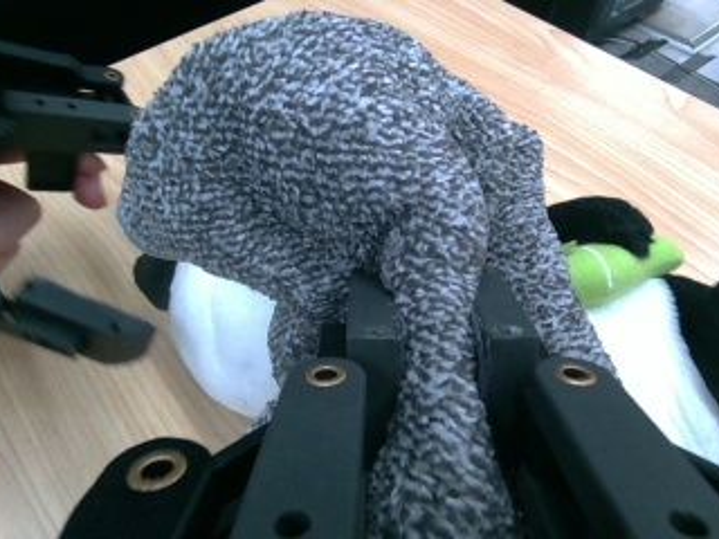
the depth at the point at (106, 284)? Give it in m. Digits only.
0.285
distance from the point at (106, 284) to the grey knitted sock at (356, 169)? Give it in m. Digits only.
0.246
Which of these two is further from the camera: the point at (625, 99), the grey knitted sock at (356, 169)?
point at (625, 99)
Where along the depth axis is the point at (324, 142), counting from the camera? Give it in m. Digits only.
0.086
Could you estimate how far the point at (317, 221) is from the camera? Give it in m. Digits only.
0.093
Give the depth of the point at (533, 167) relative to the camera. Give it in m. Digits only.
0.110
Which object has the greater depth, the point at (133, 407) or the point at (378, 86)?
point at (133, 407)
